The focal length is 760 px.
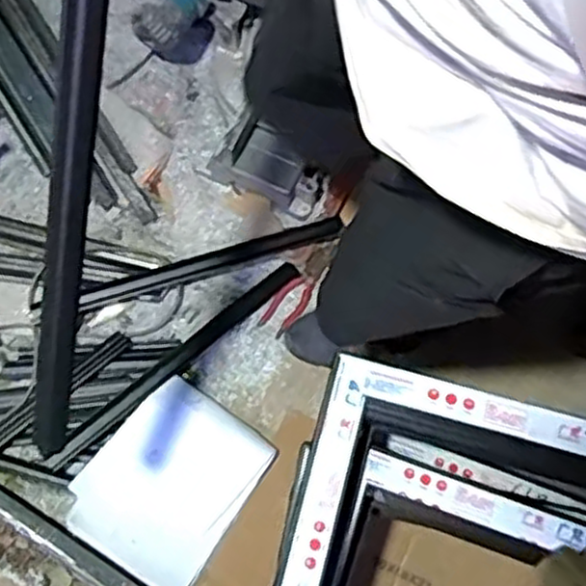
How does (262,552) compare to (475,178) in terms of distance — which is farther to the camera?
(262,552)

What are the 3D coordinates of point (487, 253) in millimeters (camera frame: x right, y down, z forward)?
(133, -28, 539)

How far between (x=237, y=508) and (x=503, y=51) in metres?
0.976

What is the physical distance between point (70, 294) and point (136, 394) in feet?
1.909

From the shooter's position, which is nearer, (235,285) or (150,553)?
(150,553)

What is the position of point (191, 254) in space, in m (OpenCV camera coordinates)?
(-0.179, -0.066, 1.306)

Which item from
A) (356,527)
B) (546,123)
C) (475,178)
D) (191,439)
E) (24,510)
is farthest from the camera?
(191,439)

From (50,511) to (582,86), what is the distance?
1.066 m

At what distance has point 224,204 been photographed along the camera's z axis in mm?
1337

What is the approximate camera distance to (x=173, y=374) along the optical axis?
1.231 metres

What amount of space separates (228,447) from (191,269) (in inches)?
12.24

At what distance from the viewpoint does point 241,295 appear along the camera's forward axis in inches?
51.38

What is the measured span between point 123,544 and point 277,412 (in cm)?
32.2

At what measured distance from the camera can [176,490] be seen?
119.3cm

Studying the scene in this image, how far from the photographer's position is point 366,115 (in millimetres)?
455

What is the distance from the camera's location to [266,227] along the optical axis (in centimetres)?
131.8

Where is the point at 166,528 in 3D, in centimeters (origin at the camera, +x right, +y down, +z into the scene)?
(-20.0, 37.0, 117.8)

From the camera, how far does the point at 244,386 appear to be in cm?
128.2

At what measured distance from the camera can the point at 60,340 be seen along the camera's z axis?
67.0 cm

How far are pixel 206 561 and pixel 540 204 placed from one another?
897 millimetres

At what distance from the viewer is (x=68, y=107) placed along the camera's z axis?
1.843ft

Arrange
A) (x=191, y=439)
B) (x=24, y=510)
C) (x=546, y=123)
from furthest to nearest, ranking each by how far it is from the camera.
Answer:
(x=191, y=439) → (x=24, y=510) → (x=546, y=123)
